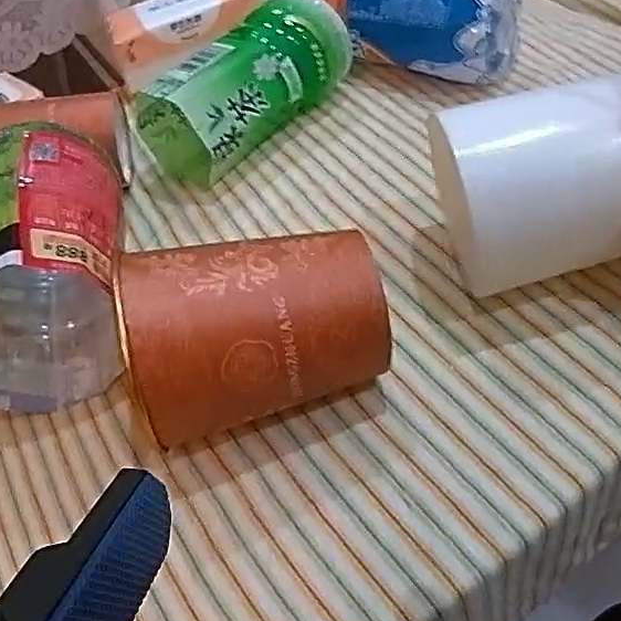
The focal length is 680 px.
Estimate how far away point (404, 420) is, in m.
0.236
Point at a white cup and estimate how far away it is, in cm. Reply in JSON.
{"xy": [544, 177], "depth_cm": 23.1}
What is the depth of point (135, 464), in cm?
23.0
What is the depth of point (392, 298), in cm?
27.8
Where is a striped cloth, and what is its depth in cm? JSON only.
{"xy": [359, 546], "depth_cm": 20.4}
